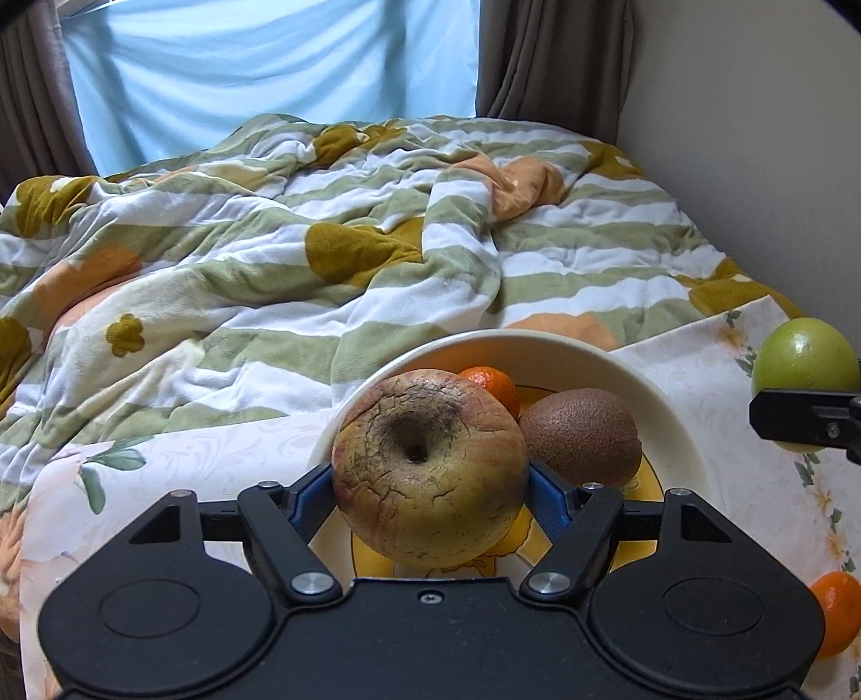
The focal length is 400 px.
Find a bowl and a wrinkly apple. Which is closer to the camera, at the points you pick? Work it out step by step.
Bowl: at (545, 363), depth ≈ 20.7 cm
Wrinkly apple: at (429, 457), depth ≈ 12.3 cm
Comparison: 12.3 < 20.7
Closer: wrinkly apple
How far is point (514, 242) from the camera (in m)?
0.624
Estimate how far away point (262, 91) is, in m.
0.919
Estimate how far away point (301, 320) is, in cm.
51.4
